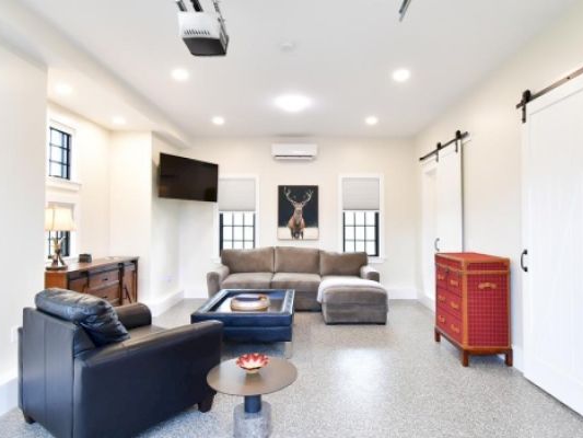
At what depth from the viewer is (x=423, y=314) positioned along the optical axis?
4.94 meters

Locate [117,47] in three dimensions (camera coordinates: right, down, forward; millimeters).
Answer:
(-1574, -1554, 3122)

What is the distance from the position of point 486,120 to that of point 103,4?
144 inches

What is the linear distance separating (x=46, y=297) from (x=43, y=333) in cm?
21

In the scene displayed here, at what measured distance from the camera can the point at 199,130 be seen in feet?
19.0

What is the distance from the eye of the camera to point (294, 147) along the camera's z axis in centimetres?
592

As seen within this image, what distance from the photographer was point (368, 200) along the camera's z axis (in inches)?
240

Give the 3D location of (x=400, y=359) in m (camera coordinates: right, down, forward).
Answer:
(1.08, 1.39, 3.31)

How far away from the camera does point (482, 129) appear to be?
3634 millimetres

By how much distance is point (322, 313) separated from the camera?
4.98 m

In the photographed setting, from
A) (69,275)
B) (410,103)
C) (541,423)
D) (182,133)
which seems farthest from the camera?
(182,133)

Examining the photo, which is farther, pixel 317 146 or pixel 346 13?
pixel 317 146

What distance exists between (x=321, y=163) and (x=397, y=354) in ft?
11.9

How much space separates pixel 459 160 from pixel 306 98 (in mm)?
2056

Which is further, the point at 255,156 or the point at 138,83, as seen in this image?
the point at 255,156

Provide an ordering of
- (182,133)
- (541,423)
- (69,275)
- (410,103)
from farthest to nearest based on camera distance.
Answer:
(182,133), (410,103), (69,275), (541,423)

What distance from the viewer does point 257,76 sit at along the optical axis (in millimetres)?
3672

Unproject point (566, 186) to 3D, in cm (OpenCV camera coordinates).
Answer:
(199, -23, 238)

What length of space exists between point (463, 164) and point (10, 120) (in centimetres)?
447

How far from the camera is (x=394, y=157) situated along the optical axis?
19.9 ft

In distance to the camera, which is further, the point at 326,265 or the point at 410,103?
the point at 326,265

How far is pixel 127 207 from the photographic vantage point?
4.99 m

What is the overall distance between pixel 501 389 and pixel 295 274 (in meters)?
3.34
